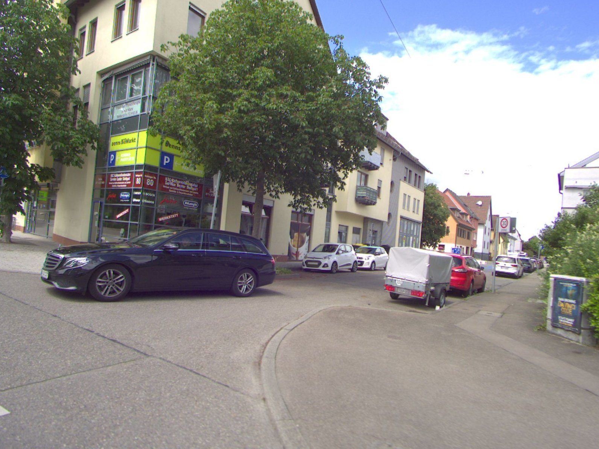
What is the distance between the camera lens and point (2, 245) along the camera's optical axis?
1483 cm

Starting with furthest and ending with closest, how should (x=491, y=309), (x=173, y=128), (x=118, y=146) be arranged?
(x=118, y=146) > (x=173, y=128) > (x=491, y=309)

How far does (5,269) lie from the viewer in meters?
9.59

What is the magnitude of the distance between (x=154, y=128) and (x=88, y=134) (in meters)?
5.11

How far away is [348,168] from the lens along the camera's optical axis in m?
15.0

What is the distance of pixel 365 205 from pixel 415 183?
14449 millimetres

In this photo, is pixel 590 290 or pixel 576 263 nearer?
pixel 590 290

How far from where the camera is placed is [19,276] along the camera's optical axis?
873 centimetres

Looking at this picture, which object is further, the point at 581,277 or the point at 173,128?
the point at 173,128

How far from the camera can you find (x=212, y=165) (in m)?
12.5

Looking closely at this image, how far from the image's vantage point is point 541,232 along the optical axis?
12.0 metres

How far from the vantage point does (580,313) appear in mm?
6414

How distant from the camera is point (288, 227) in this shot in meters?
21.2

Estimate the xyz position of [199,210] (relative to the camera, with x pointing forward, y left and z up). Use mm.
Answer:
(16596, 4425, 579)

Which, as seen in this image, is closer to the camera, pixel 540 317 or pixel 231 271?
pixel 231 271

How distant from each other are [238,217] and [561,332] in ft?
45.6

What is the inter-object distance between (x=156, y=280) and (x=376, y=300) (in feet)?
20.1

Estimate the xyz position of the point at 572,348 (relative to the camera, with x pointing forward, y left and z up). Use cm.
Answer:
(603, -459, -201)

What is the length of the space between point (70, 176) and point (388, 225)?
26507mm

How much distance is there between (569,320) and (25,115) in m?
17.9

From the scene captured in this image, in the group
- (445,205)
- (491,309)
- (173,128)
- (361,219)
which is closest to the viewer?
(491,309)

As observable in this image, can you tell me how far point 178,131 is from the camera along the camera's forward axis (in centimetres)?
1078

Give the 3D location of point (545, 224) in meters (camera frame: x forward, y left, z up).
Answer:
(12.49, -8.47, -0.01)
